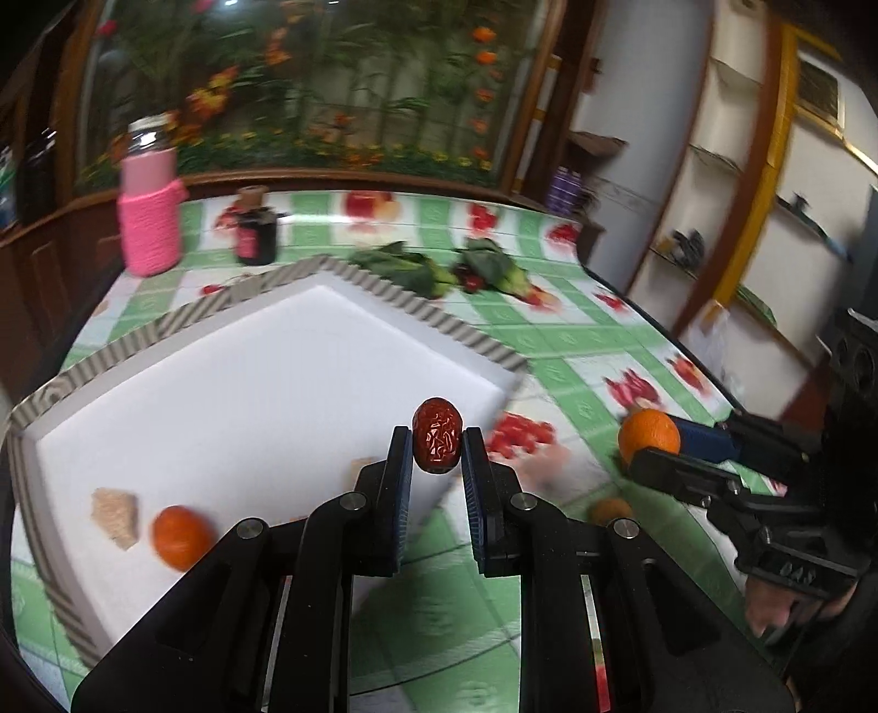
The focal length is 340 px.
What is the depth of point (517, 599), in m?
0.14
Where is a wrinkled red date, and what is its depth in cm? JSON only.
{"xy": [438, 443], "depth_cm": 12.0}
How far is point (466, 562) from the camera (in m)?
0.16
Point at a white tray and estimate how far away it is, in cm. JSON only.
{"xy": [264, 373], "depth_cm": 22.3}
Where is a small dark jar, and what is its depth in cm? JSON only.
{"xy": [257, 233], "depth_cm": 32.8}
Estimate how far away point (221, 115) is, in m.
0.72
